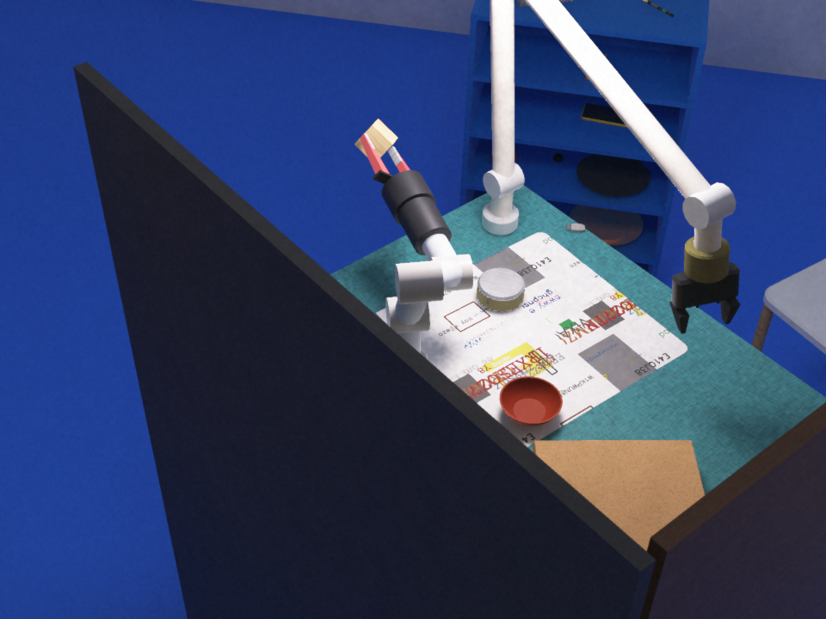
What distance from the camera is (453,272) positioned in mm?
1872

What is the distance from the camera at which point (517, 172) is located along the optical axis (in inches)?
86.41

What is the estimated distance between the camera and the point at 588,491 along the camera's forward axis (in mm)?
1771

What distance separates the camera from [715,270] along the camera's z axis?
1.795m

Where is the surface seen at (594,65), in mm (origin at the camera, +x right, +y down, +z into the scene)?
(279, -375, 1838)

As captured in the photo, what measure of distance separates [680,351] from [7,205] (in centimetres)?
249.5

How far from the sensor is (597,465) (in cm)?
180.7

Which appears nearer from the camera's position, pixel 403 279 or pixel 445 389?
pixel 445 389

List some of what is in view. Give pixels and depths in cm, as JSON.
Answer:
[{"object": "cube", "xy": [379, 137], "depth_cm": 211.4}]

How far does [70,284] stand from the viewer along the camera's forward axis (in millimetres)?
3531

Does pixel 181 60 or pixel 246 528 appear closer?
pixel 246 528

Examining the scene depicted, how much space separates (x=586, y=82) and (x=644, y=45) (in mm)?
241

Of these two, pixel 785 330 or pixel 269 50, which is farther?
pixel 269 50

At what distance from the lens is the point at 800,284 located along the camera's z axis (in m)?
2.906

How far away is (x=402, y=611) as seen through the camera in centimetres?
152.1

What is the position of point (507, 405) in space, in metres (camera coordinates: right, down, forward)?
(0.153, 0.156, 1.937)

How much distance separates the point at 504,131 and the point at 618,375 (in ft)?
1.572

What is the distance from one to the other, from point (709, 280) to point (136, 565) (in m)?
1.641
